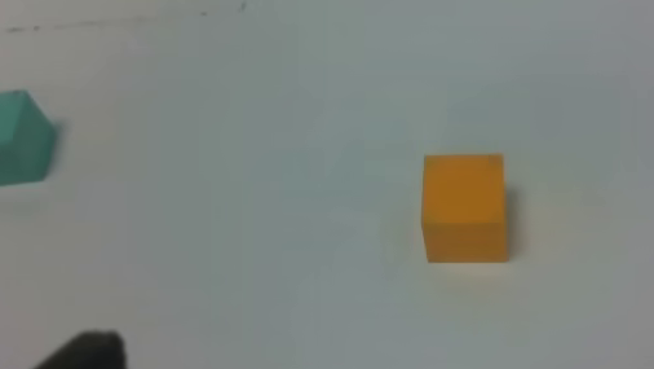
How far should the jaws open to grab the orange cube near (464, 209)?

I'd put it at 4.0cm.

Need depth of the orange cube near (464, 209) from the camera.

38.1cm, roughly.

